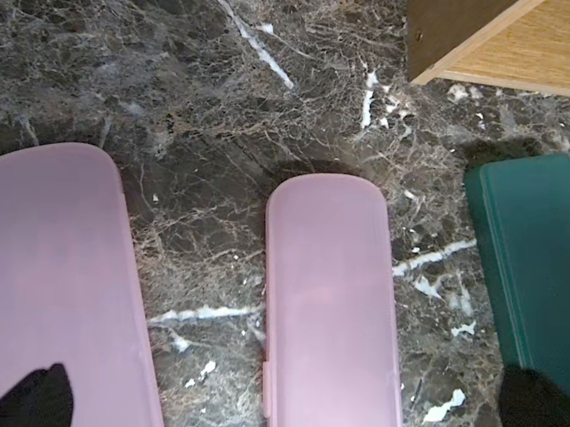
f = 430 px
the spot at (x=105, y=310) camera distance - 22.9 cm
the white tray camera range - not in the image
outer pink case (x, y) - (x=55, y=279)
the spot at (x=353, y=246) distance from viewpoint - 25.8 cm
